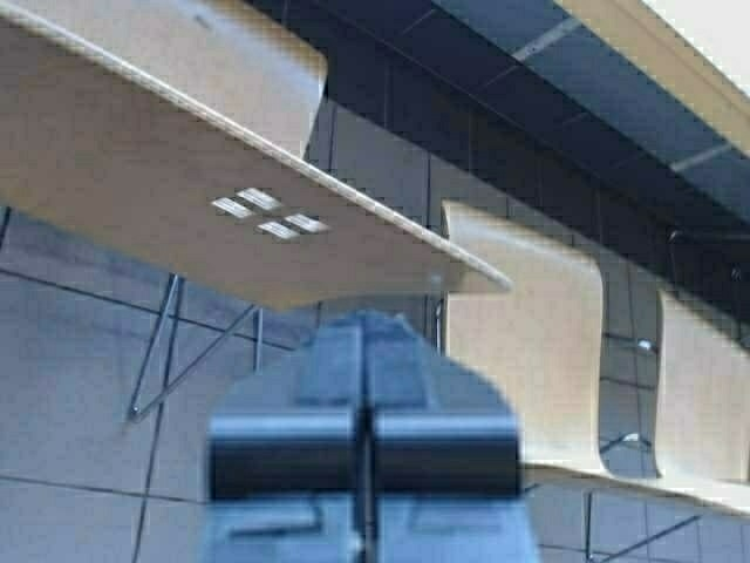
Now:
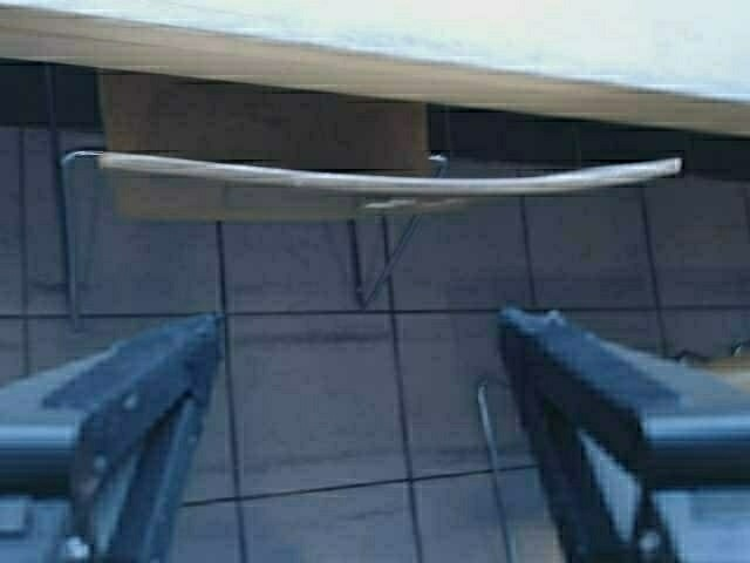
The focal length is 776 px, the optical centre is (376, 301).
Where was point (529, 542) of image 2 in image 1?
out of view
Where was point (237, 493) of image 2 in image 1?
out of view
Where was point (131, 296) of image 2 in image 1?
out of view
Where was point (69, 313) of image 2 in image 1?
out of view
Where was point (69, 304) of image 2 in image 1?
out of view
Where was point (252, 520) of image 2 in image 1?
out of view
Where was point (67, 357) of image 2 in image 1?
out of view
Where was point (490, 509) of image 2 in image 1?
out of view
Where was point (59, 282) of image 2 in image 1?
out of view
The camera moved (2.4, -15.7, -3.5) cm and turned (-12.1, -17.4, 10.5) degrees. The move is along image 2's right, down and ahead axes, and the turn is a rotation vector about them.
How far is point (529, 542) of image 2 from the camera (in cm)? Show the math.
Same point in image 1: out of view, so can't triangulate
Depth ≈ 131.4 cm
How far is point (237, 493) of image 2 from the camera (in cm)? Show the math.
Same point in image 1: out of view, so can't triangulate
Depth ≈ 116.5 cm
